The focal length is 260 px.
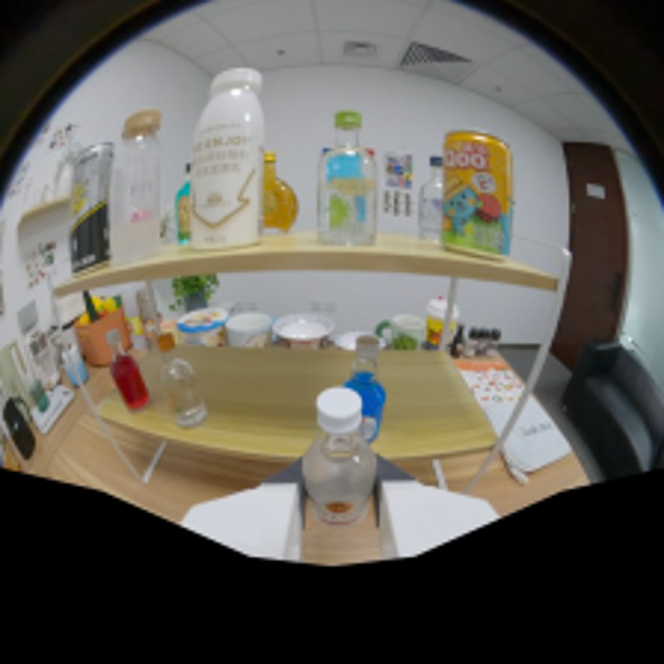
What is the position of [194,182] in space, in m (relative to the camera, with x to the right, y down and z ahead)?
(-0.089, -0.098, 0.127)

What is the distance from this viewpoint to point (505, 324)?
83.53 inches

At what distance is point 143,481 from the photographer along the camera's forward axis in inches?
10.84

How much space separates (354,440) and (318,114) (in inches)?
84.88

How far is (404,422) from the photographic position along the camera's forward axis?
0.25 m

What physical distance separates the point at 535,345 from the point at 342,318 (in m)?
2.17

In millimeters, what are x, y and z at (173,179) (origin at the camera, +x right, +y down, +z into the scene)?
(-1040, -1014, 1218)

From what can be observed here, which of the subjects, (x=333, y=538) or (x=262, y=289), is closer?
(x=333, y=538)

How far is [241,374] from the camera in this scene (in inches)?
12.48

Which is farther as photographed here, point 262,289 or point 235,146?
point 262,289

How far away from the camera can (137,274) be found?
13.5 cm

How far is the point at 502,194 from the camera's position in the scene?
0.399 feet

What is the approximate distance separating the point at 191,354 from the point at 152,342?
0.41m

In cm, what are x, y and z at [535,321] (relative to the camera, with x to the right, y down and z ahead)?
(212.8, -12.9, 209.3)

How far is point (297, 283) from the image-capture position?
2009 millimetres

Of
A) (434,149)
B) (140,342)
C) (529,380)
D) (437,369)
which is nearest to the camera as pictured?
(529,380)

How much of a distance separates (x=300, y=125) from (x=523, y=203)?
2.00 meters

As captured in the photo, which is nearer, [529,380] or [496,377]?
[529,380]

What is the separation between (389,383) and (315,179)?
5.942 feet

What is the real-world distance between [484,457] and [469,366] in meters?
0.32

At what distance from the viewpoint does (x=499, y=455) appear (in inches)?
13.94

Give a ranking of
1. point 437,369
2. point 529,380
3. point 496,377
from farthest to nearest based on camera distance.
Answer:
point 496,377 > point 437,369 > point 529,380

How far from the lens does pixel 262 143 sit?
136mm
